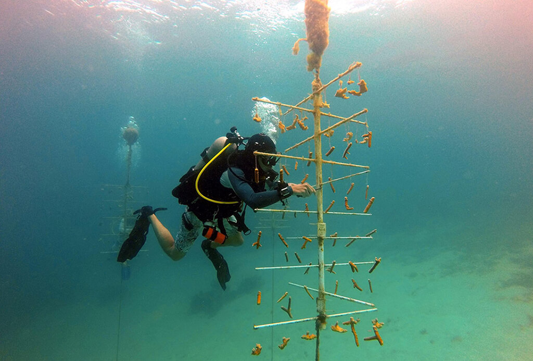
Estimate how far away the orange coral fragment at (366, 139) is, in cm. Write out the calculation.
Opposite edges: (369, 131), (369, 147)
Physical size ≈ 26.5 cm
Apparent size = 147 − 131 = 16 px
Focal length ≈ 260 px
Depth = focal length × physical size / apparent size = 260 × 26.5 / 16 = 430.6 cm
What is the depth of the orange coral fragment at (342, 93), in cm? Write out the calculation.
Opposite edges: (334, 96), (349, 96)
Physical size ≈ 22.9 cm
Apparent size = 349 − 334 = 15 px
Depth = focal length × physical size / apparent size = 260 × 22.9 / 15 = 396.9 cm
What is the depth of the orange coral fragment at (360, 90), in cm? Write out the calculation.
Opposite edges: (350, 94), (364, 80)
Physical size ≈ 29.3 cm
Apparent size = √((364 − 350)² + (94 − 80)²) = 20 px
Depth = focal length × physical size / apparent size = 260 × 29.3 / 20 = 380.9 cm
